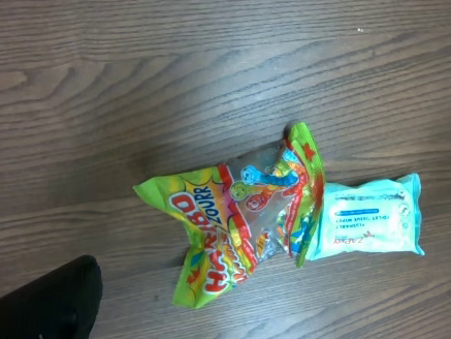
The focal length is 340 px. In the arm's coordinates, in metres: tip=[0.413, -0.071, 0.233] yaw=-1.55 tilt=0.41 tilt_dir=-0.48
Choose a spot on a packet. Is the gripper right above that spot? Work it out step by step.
Packet: pixel (371, 213)
Spot straight below the gripper: (225, 172)
Error right in the image ≈ 0.144 m
Error up in the image ≈ -0.046 m
Image right, in the arm's axes = (cos(yaw), sin(yaw)) = (cos(-1.55), sin(-1.55)) = (0.021, -1.000)
Image up, in the arm's axes = (-sin(yaw), cos(yaw)) = (1.000, 0.021)
Move = error right × image right + error up × image up = 0.144 × (0.021, -1.000) + (-0.046) × (1.000, 0.021) = (-0.043, -0.145) m
New position = tip + move = (0.413, -0.071) + (-0.043, -0.145) = (0.370, -0.216) m
Length of the move = √((-0.043)² + (-0.145)²) = 0.151 m
Lined up (within 0.02 m)? 0.151 ≥ 0.02, so no
